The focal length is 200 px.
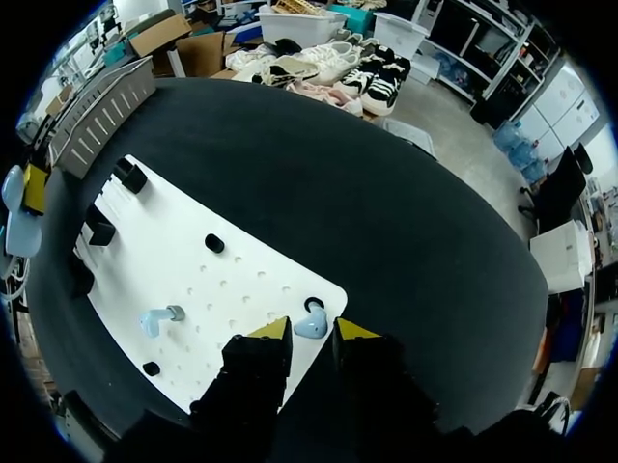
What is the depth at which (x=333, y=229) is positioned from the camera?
0.156 m

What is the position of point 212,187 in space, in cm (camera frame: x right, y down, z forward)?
(-8.8, -4.8, 15.9)

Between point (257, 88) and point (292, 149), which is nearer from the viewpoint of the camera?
point (292, 149)

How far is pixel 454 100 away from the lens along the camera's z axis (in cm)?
159.8

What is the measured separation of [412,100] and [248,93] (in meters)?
1.994

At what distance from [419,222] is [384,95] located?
1.863ft

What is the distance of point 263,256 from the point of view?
13.8cm

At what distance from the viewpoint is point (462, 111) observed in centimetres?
154.1

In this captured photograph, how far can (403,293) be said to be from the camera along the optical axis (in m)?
0.146

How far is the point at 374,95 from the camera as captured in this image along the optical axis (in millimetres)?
491

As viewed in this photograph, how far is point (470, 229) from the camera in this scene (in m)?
0.170

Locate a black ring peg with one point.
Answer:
(314,305)

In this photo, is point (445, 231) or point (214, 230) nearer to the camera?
point (214, 230)

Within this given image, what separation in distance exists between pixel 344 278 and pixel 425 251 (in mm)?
78

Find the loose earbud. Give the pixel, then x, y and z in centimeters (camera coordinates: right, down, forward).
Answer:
(310,327), at (-0.1, 4.2, 9.5)

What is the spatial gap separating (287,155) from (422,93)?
2.382m

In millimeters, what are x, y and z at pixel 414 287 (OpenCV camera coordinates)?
(82, 37, 148)

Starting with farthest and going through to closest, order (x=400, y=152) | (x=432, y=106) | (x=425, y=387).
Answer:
(x=432, y=106) > (x=400, y=152) > (x=425, y=387)

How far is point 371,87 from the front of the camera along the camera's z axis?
495mm
